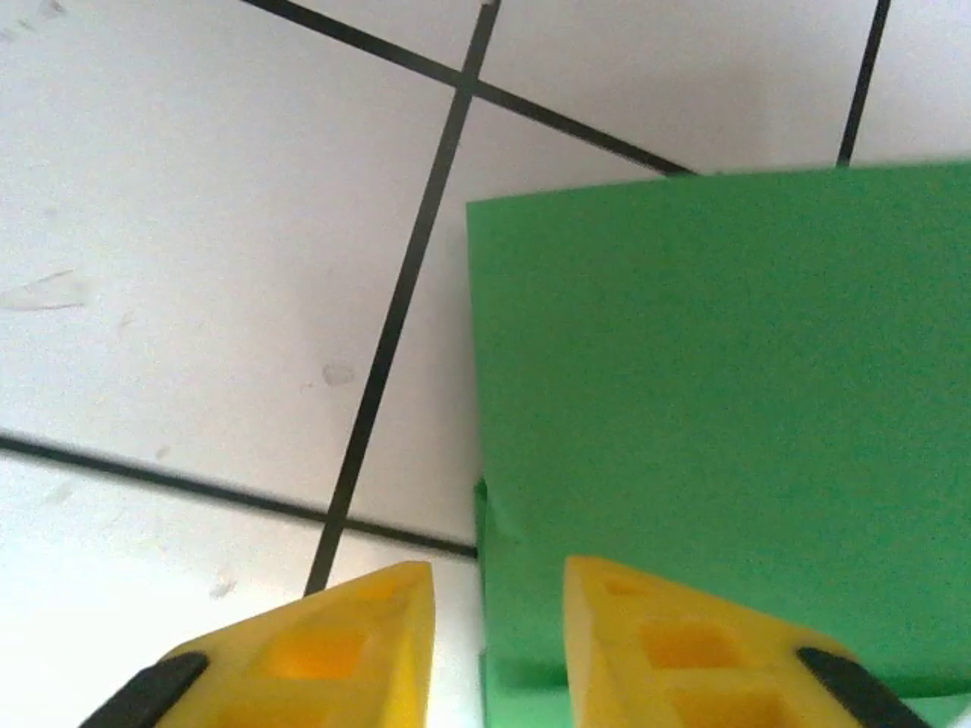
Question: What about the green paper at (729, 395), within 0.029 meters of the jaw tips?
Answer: no

